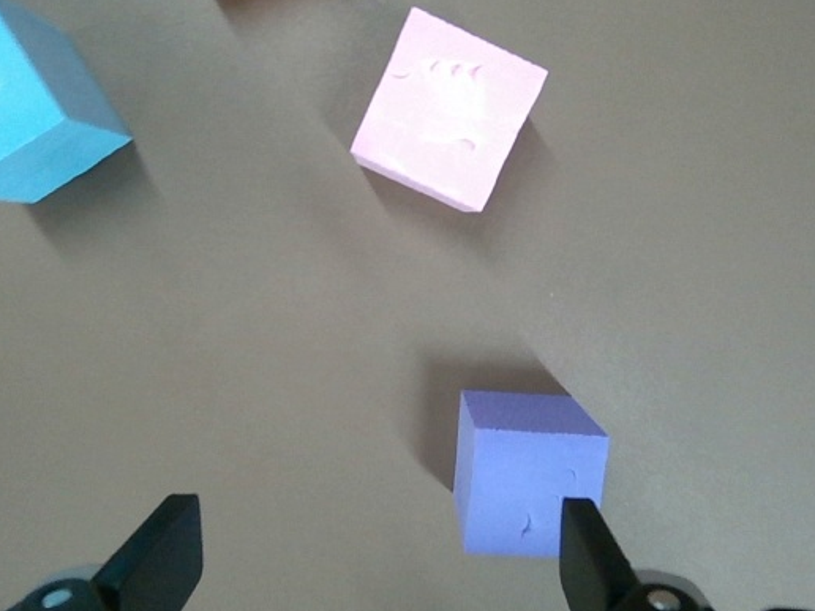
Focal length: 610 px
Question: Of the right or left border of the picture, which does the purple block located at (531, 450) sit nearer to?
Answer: Right

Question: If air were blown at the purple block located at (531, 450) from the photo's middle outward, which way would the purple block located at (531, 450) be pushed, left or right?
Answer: Right

